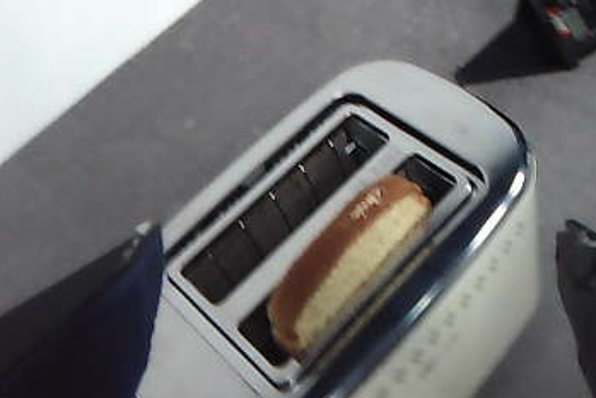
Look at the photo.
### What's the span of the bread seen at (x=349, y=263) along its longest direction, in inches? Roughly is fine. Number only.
4

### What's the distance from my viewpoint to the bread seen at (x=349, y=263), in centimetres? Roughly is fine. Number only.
38

